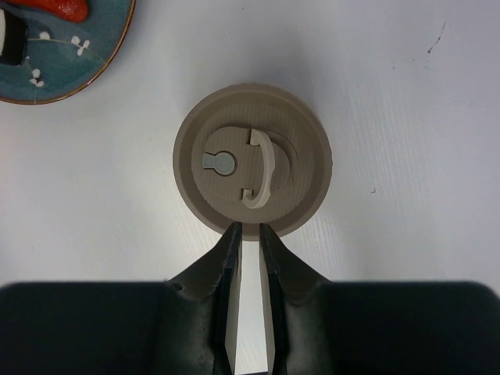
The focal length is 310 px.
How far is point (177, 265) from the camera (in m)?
0.323
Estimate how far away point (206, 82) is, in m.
0.266
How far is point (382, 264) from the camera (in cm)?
29.7
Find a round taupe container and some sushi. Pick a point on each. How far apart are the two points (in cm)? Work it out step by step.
Round taupe container: pixel (219, 126), depth ≈ 21.7 cm
Sushi: pixel (14, 47), depth ≈ 25.1 cm
Offset in the image plane ≈ 18.9 cm
Depth offset = 25.1 − 21.7 = 3.4 cm
Straight-line distance = √(offset in the image plane² + depth offset²) = √(18.9² + 3.4²) = 19.2 cm
